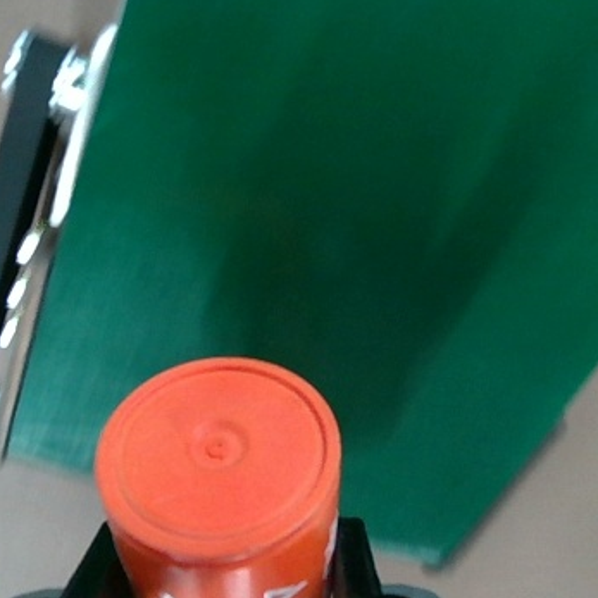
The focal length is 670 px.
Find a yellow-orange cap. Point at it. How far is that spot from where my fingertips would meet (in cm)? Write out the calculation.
Where the fingertips would meet: at (234, 554), depth ≈ 16.4 cm
Yellow-orange cap: at (219, 457), depth ≈ 11.9 cm
Forward = object depth − fingertip depth = 11.9 − 16.4 = -4.5 cm
Right of the fingertips ≈ 0.0 cm
Down from the fingertips ≈ -3.5 cm
Total distance = √(forward² + right² + down²) = √((-4.5)² + 0.0² + (-3.5)²) = 5.7 cm
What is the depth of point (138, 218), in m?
0.161
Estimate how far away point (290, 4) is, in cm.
13.7
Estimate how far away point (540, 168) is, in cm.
15.5
